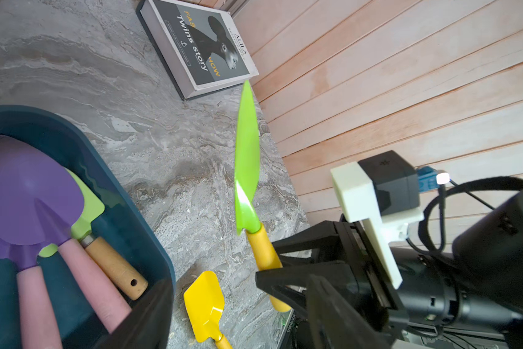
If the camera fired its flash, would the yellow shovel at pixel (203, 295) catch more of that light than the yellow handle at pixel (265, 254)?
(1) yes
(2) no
2
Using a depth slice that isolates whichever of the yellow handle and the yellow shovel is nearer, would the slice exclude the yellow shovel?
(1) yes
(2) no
1
